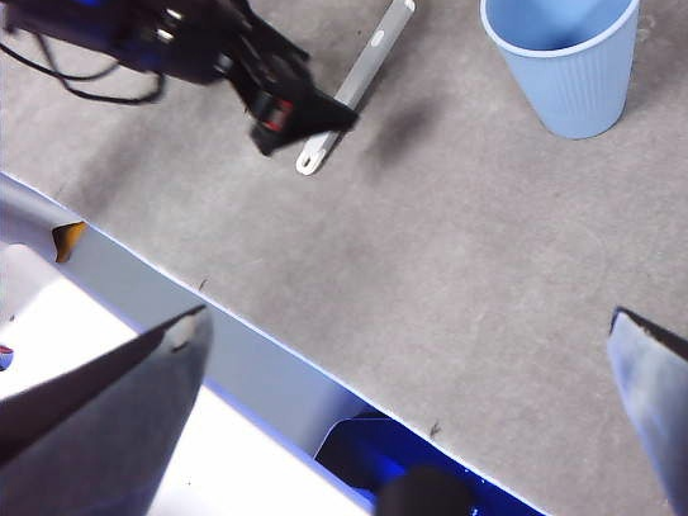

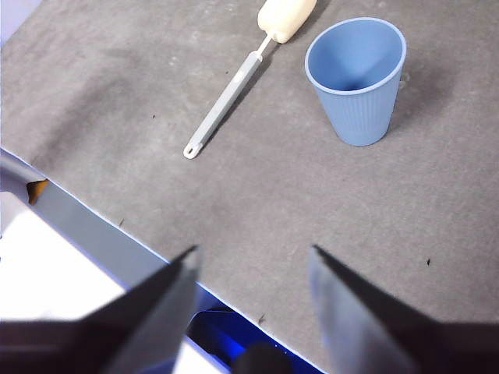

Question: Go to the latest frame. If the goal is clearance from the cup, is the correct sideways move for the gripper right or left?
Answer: Left.

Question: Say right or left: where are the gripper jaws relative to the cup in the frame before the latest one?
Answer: Left.

